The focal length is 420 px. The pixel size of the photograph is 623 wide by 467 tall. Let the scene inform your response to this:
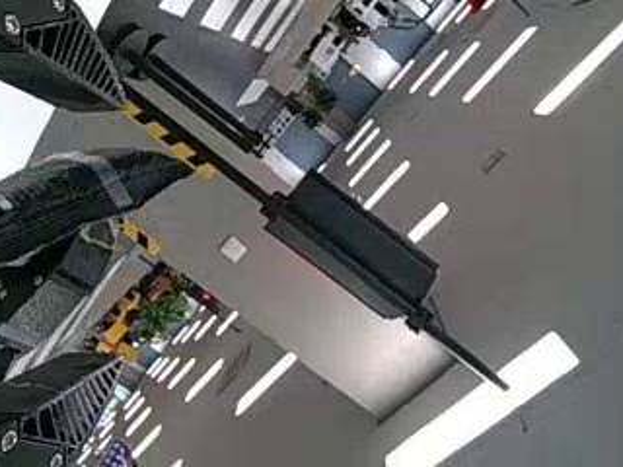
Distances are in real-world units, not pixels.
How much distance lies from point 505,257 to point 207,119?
7.153 ft

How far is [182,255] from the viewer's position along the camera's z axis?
8.205ft

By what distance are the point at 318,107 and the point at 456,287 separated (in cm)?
941.1

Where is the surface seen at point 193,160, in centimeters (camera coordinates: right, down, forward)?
(-66.1, -40.9, 231.1)

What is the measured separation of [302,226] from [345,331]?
1.19 meters

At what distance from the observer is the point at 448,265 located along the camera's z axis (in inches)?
139.83

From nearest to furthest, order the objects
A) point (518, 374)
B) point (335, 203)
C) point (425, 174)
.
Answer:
point (335, 203) < point (518, 374) < point (425, 174)

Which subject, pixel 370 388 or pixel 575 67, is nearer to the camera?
pixel 370 388

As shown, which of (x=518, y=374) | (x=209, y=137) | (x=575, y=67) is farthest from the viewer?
(x=575, y=67)

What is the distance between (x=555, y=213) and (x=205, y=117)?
232.3 cm

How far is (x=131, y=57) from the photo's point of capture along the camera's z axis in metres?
2.19

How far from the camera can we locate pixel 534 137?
3.82 m

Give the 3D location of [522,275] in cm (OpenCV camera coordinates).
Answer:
(131.1, 26.1, 272.8)

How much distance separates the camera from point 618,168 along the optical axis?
2.69 metres

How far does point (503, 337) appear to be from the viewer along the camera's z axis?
2494mm

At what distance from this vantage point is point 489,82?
5829 millimetres

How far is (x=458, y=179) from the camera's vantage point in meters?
4.53

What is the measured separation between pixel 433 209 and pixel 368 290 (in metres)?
3.00

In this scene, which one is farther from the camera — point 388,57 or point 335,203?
point 388,57

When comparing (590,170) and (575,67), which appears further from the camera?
(575,67)

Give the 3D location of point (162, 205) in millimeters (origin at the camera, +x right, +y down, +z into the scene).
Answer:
(-875, -166, 2409)

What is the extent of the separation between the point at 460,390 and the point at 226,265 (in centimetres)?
153.2

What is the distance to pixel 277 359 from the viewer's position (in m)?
4.43
